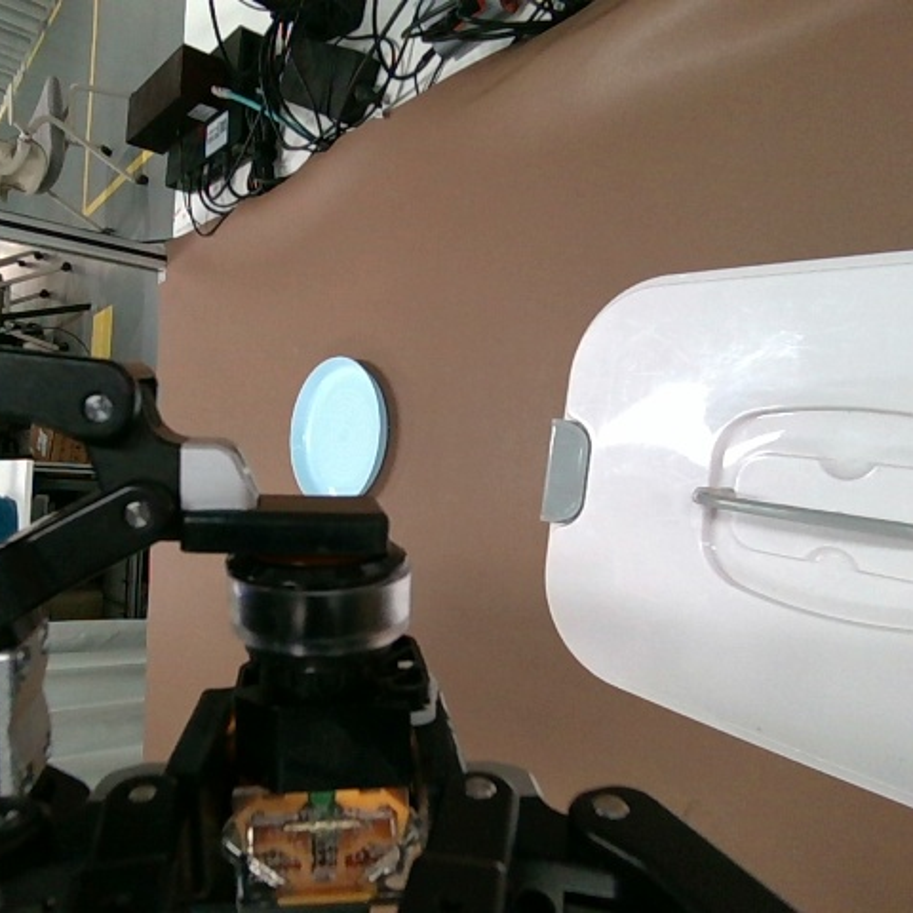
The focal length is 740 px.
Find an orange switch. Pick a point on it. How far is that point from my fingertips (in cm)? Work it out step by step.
Where the fingertips would meet: at (323, 727), depth ≈ 16.4 cm
Orange switch: at (322, 609), depth ≈ 12.4 cm
Forward = object depth - fingertip depth = 12.4 - 16.4 = -4.0 cm
Right of the fingertips ≈ 0.3 cm
Down from the fingertips ≈ -3.5 cm
Straight-line distance = √(forward² + right² + down²) = √((-4.0)² + 0.3² + (-3.5)²) = 5.3 cm
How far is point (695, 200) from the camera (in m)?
0.57
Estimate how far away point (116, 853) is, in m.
0.10
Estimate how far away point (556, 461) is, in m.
0.46
